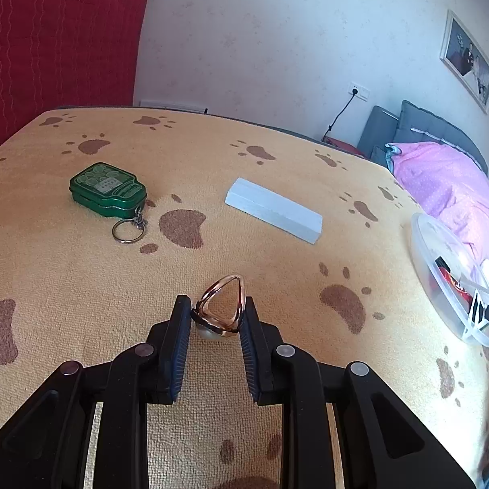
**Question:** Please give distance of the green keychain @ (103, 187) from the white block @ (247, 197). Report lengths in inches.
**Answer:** Roughly 4.8 inches.

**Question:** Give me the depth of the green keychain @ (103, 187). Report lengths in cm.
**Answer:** That's 17.9 centimetres.

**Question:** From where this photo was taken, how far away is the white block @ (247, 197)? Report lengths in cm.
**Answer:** About 21.6 centimetres from the camera.

